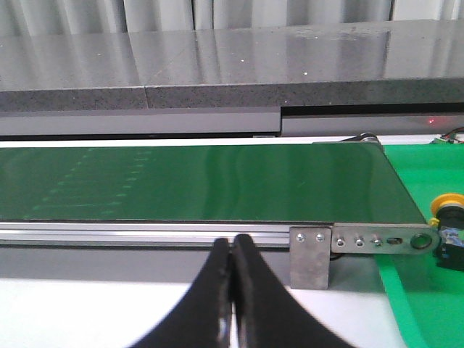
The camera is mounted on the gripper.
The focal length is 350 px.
Input: In the real world, how wide is the metal bracket at x=312, y=255? Round it.
Output: 3 centimetres.
Input: From where this photo was taken, how far away is the green tray at x=424, y=305? Round it.
Output: 29 centimetres.
